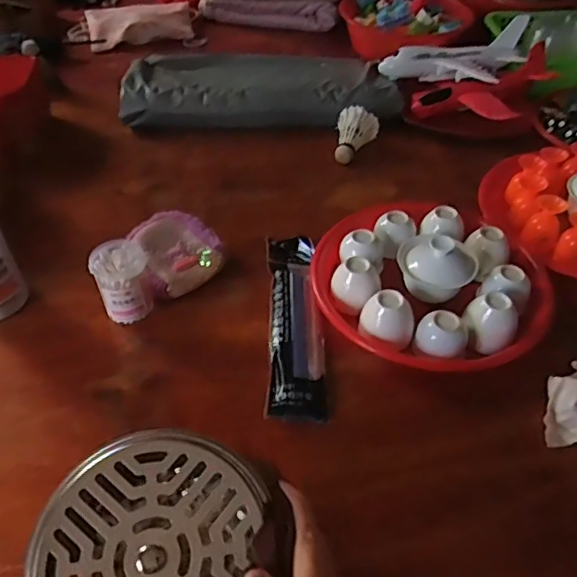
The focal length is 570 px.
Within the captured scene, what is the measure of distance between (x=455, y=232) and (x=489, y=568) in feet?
1.153

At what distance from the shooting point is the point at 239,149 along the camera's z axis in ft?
2.806

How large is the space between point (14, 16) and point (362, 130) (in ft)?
2.364

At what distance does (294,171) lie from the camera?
2.630ft

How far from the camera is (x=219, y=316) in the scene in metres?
0.613

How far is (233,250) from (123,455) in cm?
36.2

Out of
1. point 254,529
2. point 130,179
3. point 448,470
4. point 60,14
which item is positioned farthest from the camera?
point 60,14

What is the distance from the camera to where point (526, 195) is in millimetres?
684

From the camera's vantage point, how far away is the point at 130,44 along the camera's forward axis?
1096 mm

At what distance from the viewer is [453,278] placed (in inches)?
22.98

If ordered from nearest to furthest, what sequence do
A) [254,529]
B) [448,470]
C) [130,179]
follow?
[254,529] < [448,470] < [130,179]

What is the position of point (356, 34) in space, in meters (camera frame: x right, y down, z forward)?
(0.121, -0.453, 1.009)

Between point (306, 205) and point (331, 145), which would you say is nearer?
point (306, 205)

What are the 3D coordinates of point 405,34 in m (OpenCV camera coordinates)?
(0.197, -0.427, 0.949)

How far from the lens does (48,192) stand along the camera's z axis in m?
0.748

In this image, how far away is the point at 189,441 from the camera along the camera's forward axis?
1.174 feet

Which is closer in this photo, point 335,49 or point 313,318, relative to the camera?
point 313,318

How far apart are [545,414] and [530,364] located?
0.054m

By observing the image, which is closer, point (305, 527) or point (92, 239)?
point (305, 527)

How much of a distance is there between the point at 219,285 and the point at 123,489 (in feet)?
1.078

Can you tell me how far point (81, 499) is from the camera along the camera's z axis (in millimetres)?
338

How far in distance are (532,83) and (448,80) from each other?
0.443 feet

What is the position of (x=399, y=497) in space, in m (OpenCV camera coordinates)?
(0.096, 0.181, 0.489)
